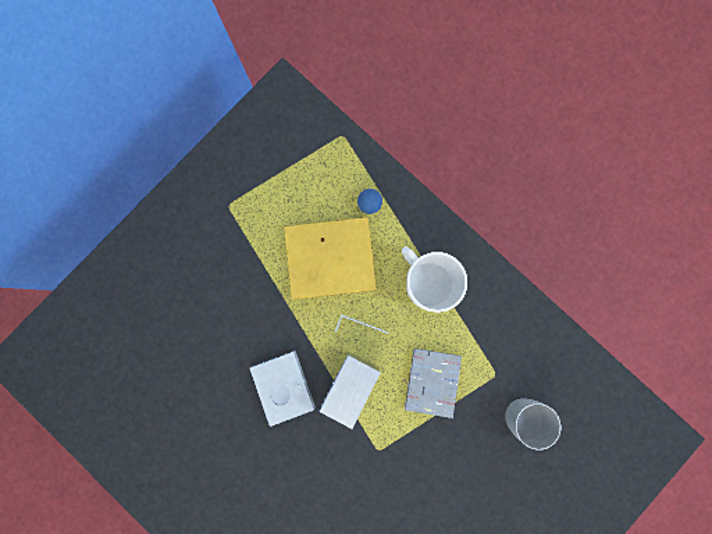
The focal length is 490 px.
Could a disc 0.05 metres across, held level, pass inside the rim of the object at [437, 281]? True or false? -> True
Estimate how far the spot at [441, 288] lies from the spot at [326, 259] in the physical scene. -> 0.19 metres
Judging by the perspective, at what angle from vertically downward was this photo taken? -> 5°
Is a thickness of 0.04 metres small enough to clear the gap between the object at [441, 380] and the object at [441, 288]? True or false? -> True
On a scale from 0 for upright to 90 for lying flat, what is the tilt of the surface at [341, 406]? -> 90°
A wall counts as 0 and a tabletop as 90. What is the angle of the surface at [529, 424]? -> 90°
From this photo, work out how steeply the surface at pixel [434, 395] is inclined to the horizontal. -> 0°
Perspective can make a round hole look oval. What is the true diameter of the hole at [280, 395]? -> 0.03 metres
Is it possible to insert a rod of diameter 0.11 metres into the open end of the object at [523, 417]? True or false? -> False
